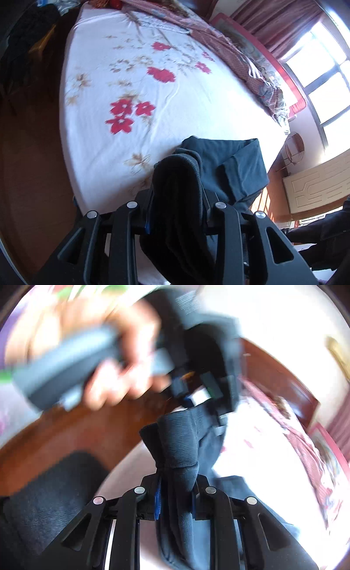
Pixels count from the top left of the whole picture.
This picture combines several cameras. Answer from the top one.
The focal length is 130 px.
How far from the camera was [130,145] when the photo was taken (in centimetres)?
26.2

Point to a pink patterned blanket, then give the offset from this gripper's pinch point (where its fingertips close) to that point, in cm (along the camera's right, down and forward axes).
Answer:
(236, 57), offset (46.3, -71.0, 63.4)

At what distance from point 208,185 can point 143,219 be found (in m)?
0.252

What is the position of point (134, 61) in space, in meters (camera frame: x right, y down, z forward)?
(-0.134, -0.281, 0.364)

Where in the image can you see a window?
(323,72)

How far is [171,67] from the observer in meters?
0.444

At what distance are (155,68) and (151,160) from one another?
1.041ft

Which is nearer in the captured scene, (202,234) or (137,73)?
(202,234)

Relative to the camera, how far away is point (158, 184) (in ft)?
0.279

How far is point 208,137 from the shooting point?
381mm

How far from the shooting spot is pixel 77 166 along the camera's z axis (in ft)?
0.640

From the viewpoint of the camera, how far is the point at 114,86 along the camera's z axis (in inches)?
11.54

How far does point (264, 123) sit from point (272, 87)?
1.130ft

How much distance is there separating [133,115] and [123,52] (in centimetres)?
27.9

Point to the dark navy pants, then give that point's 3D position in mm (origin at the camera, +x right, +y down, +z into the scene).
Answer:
(231, 166), at (158, 53, 346)

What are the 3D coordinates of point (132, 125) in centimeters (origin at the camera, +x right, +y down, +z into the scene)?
(-9.2, -4.7, 27.9)

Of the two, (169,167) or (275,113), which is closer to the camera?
(169,167)

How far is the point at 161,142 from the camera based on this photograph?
299 mm

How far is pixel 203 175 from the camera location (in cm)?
30.6

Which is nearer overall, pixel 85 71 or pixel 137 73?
pixel 85 71

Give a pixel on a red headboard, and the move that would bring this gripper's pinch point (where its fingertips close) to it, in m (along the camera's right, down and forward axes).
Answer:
[262, 50], offset (1.051, -1.190, 0.898)
